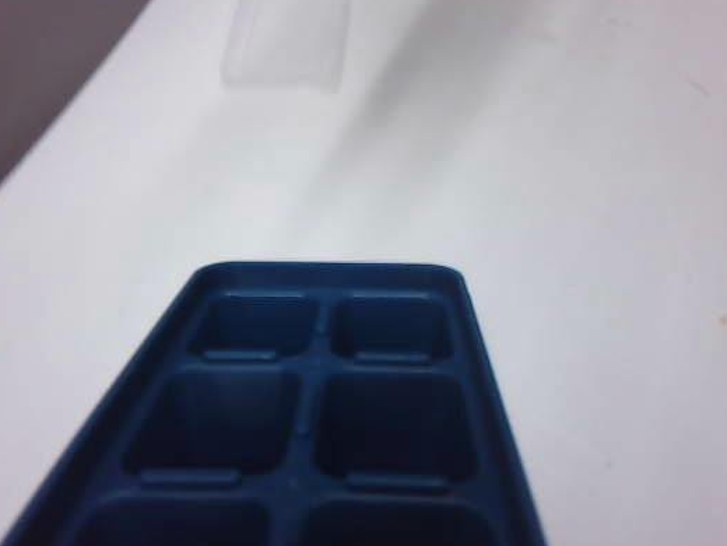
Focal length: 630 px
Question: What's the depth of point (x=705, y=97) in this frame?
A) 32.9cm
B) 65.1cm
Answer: A)

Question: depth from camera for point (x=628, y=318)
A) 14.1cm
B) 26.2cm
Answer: B)

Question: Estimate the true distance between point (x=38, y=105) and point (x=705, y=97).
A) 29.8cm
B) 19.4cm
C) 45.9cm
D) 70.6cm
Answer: D)

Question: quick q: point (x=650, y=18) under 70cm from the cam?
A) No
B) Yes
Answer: B)

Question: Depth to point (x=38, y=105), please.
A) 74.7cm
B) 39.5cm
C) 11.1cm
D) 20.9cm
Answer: A)

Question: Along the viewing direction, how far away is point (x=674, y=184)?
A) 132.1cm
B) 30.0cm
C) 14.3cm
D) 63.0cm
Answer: B)

